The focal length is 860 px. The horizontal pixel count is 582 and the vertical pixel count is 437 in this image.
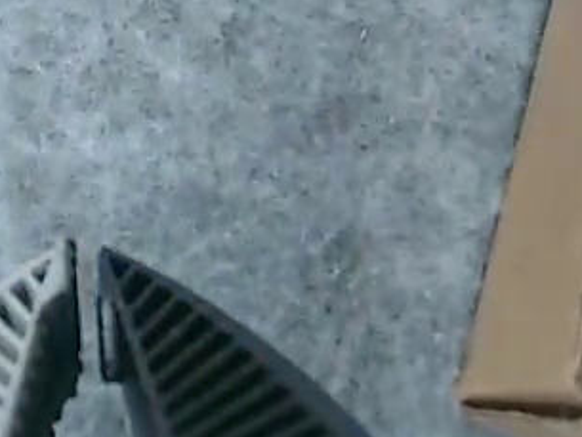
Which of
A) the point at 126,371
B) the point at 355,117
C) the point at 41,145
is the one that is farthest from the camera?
the point at 355,117

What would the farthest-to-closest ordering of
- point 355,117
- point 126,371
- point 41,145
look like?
point 355,117 → point 41,145 → point 126,371

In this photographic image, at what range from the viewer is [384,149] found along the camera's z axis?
18.8 cm

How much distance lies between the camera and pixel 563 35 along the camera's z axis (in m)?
0.194

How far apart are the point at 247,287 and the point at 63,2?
7.0 centimetres

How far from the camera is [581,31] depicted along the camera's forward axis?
0.186 m

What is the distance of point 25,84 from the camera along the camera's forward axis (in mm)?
167

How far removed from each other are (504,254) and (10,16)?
0.110 metres

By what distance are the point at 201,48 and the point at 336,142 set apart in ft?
0.115

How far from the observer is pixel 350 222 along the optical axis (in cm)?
18.1

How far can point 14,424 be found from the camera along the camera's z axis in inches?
3.57

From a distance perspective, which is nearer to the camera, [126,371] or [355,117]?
[126,371]

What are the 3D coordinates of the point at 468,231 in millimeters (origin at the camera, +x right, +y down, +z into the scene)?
(37, 3, 188)

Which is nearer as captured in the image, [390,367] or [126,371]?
[126,371]

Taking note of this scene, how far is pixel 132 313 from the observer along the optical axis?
0.368ft

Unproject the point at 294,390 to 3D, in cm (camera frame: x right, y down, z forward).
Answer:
(0.0, 1.9, 9.7)

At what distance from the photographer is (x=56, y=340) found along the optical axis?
0.110m

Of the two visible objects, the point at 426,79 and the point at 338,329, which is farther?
the point at 426,79

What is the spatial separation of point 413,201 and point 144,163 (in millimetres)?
58

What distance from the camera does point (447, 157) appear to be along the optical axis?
19.2cm

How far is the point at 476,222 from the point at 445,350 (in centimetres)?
2.9

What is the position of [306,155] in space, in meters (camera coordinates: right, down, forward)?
(0.003, -0.013, 0.182)

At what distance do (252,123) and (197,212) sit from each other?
2.3 cm
